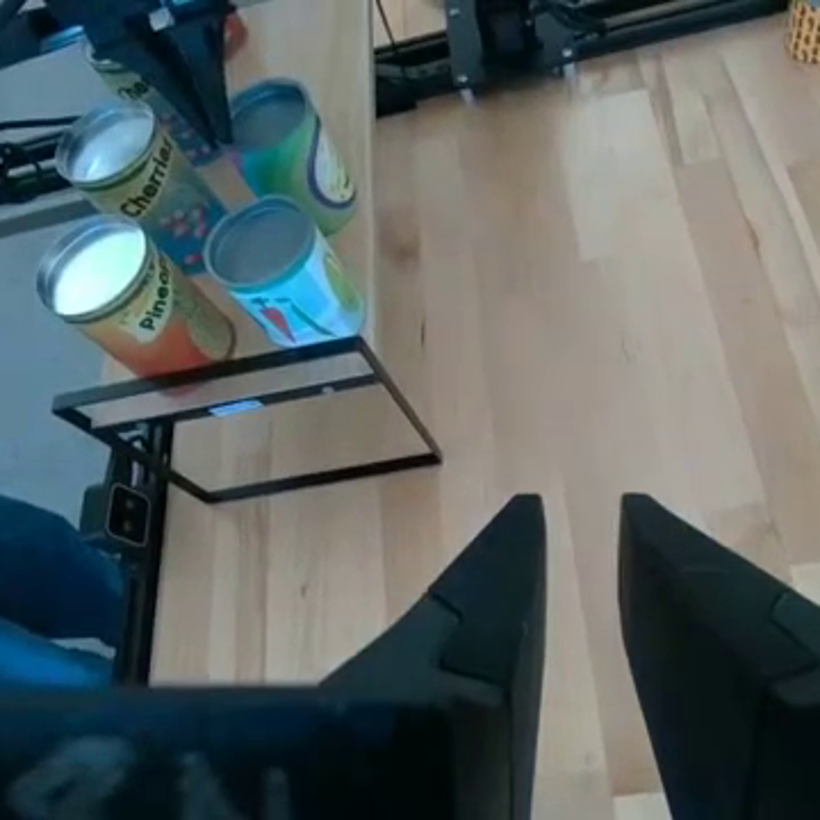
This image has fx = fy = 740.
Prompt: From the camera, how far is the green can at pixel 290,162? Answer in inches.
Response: Roughly 18 inches from the viewpoint.

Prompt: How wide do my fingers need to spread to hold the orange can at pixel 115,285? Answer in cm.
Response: Around 6 centimeters across.

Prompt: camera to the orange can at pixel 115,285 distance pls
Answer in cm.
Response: 39 centimeters or so.

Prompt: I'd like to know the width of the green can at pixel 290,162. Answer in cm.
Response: Close to 6 centimeters.

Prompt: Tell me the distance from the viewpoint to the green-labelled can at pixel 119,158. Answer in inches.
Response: 17 inches, roughly.

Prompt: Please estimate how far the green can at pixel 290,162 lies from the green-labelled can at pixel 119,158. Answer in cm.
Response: About 10 centimeters.

